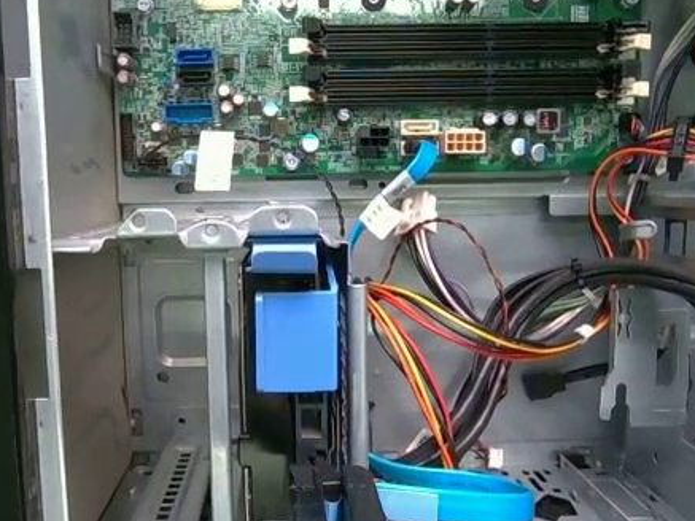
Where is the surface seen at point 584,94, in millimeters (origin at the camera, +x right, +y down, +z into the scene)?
(109, -77, 301)

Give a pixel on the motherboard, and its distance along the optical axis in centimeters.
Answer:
(417, 56), 29.2 centimeters

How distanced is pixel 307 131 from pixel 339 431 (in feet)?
0.533

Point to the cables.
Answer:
(463, 324)

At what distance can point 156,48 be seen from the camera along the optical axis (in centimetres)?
28.4

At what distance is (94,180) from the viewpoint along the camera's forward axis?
262 millimetres

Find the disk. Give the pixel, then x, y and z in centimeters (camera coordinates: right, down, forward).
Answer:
(296, 324), at (-1.3, 1.7, 16.2)

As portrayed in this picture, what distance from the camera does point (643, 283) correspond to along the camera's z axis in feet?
0.860

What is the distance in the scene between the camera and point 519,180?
318 mm

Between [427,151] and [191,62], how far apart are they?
4.52 inches

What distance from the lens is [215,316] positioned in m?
0.162

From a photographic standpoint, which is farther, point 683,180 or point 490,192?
point 490,192

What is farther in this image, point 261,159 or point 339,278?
point 261,159

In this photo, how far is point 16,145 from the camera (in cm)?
14.0

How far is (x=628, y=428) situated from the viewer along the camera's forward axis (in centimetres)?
32.9

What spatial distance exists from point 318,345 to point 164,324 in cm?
17.2

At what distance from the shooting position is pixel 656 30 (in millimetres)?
316

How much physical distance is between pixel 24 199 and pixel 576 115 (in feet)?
0.832

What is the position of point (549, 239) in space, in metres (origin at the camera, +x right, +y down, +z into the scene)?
(0.100, -0.011, 0.324)

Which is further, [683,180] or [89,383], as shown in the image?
[683,180]
